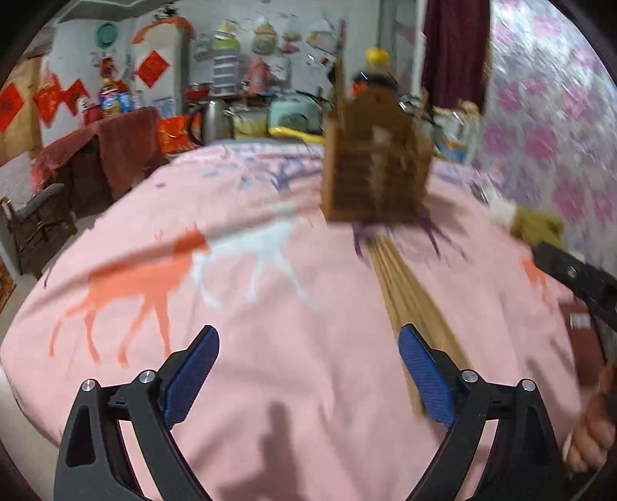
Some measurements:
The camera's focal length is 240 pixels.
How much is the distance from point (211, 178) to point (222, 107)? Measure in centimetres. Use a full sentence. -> The vector from point (211, 178) to point (222, 107) has a length of 64.8 cm.
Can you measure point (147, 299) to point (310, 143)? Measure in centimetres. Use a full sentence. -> The vector from point (147, 299) to point (310, 143) has a length of 69.1 cm.
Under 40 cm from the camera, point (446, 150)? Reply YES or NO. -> NO
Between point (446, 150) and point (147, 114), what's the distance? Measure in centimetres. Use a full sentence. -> In the real scene, point (446, 150) and point (147, 114) are separated by 210.4 cm, point to point.
